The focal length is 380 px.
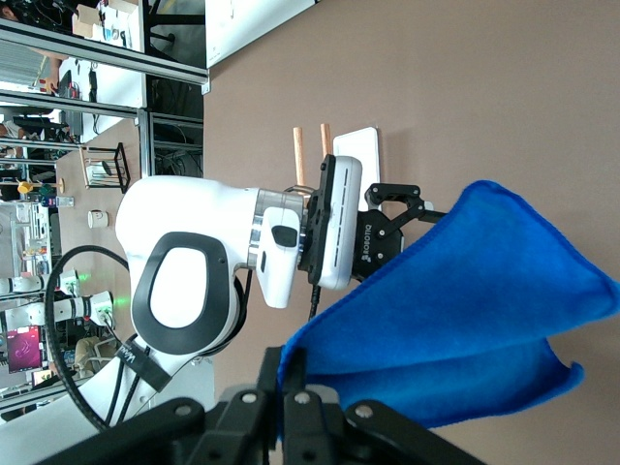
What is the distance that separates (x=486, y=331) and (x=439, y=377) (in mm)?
36

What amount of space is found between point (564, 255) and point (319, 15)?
72.7 centimetres

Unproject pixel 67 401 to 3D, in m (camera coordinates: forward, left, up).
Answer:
(0.414, 0.274, -0.187)

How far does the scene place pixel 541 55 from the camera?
47.3 centimetres

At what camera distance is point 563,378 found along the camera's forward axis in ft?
0.708

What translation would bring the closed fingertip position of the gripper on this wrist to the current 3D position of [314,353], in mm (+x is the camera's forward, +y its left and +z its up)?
(1, -12, 7)

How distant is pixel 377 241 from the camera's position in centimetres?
36.8

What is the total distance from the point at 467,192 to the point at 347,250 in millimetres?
137

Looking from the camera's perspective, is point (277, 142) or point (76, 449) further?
point (277, 142)

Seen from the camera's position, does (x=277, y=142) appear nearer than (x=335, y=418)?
No

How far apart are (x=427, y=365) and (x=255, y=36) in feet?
3.102

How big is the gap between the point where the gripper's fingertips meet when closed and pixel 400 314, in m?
0.063

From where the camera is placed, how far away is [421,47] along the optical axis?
1.957 ft

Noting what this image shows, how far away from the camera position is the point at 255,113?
94.9 cm

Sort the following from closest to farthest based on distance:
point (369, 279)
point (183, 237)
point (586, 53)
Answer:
point (369, 279), point (183, 237), point (586, 53)

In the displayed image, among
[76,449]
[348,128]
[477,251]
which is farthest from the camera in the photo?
[348,128]

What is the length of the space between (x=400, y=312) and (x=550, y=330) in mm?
92

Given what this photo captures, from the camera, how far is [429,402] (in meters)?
0.193

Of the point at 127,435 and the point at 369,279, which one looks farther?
the point at 369,279

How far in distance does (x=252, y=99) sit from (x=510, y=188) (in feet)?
2.223

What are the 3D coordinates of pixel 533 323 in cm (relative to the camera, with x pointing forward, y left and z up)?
(20.7, -12.3, -5.0)

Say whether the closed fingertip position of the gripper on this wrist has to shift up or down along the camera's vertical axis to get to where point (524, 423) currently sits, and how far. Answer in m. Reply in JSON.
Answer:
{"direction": "down", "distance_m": 0.202}

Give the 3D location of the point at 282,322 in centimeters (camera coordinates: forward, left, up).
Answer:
(91.7, 7.4, -21.5)

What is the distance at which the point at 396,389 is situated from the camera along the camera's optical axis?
0.188 meters

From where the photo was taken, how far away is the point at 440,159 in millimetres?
584

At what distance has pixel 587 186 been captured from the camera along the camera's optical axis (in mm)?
446

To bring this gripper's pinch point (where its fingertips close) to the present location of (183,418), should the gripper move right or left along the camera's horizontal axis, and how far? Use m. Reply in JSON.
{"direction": "left", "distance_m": 0.026}
